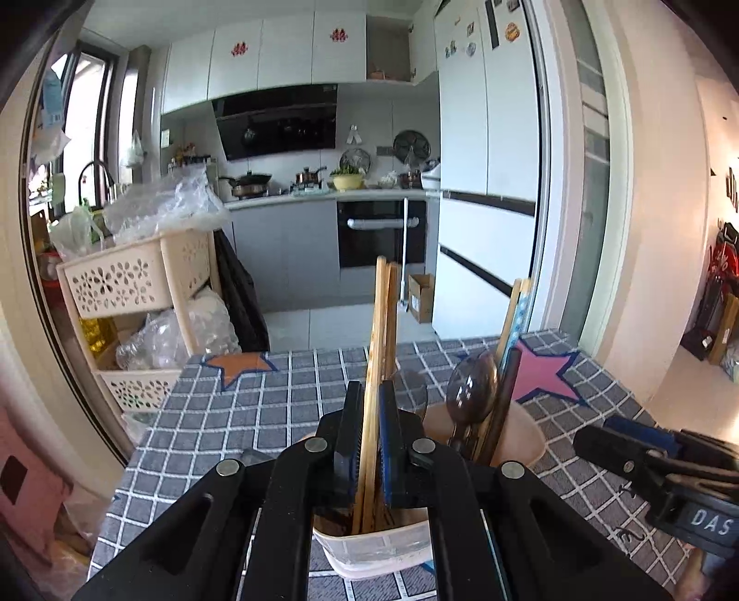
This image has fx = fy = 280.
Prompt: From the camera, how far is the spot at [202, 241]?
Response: about 56.6 cm

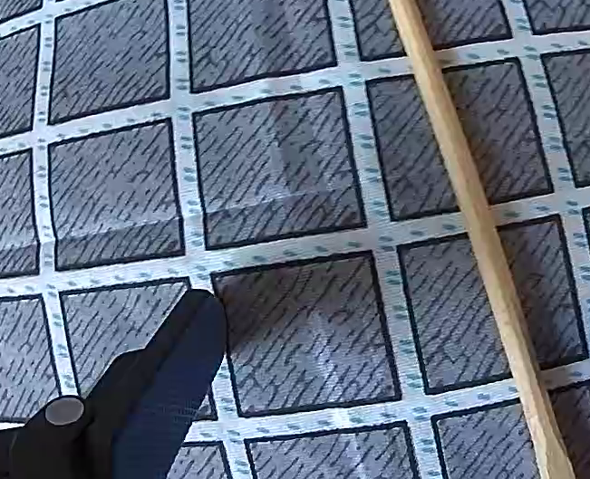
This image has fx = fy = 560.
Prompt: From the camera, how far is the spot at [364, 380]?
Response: about 12.1 cm

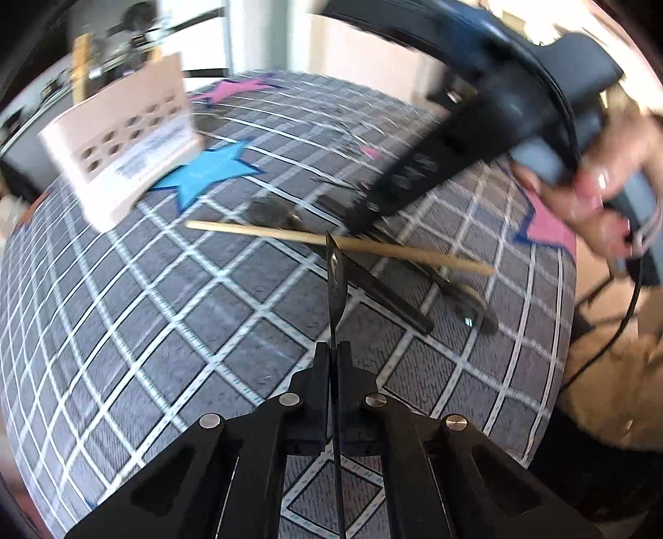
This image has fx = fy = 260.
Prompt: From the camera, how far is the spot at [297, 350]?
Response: about 13.8 cm

